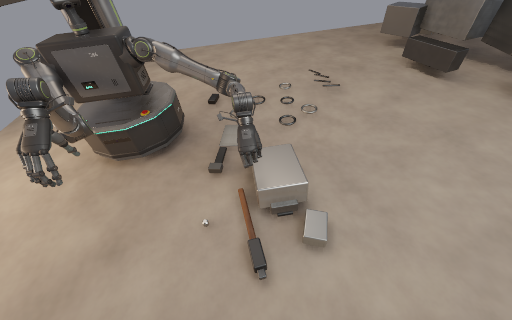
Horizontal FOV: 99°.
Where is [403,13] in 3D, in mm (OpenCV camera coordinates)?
(1381, -1372, 2045)

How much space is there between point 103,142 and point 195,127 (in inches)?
21.38

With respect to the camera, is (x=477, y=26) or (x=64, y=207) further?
(x=477, y=26)

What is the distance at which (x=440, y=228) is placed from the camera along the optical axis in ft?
2.81

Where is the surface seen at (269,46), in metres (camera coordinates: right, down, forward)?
(0.163, -1.372, 2.641)

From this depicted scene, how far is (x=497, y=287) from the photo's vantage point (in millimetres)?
703

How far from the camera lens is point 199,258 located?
2.797 feet

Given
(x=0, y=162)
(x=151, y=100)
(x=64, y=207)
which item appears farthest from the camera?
(x=0, y=162)

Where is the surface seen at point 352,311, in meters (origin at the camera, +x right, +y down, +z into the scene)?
(0.305, 0.479, 0.690)

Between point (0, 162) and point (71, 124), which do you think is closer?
point (71, 124)

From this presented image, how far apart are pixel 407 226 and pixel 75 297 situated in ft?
4.21

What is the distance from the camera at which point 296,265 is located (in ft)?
2.64

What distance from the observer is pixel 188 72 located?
3.540 ft

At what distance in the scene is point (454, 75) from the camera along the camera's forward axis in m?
1.74

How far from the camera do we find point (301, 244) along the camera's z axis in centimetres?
85.8

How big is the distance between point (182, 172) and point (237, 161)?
30.8 centimetres

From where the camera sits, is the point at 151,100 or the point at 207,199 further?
the point at 151,100

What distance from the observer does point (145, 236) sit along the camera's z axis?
3.087 ft

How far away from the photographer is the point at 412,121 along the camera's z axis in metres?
1.36

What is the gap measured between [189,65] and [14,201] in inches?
46.18

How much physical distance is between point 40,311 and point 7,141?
149.2 centimetres

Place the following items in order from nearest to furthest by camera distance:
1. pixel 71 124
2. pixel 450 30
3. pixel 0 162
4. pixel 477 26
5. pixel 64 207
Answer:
1. pixel 71 124
2. pixel 64 207
3. pixel 0 162
4. pixel 477 26
5. pixel 450 30

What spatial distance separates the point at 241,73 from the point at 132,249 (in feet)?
5.77
